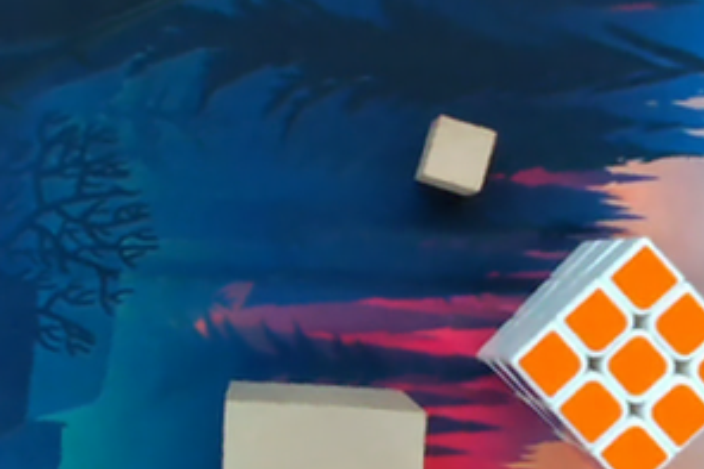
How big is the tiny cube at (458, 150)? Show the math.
True size ≈ 2.2 cm
Edges: (447, 189), (466, 125)
Size in pixels = sqrt((466 - 447)^2 + (189 - 125)^2) = 67 px
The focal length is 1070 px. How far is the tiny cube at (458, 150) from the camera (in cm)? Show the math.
Distance from the camera = focal length * true size / size in pixels = 1070 * 2.2 / 67 = 35.1 cm
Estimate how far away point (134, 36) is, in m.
0.360
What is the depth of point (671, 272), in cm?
31.9
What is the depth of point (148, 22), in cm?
36.1
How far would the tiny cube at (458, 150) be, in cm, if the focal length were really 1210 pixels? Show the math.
Distance from the camera = focal length * true size / size in pixels = 1210 * 2.2 / 67 = 39.7 cm
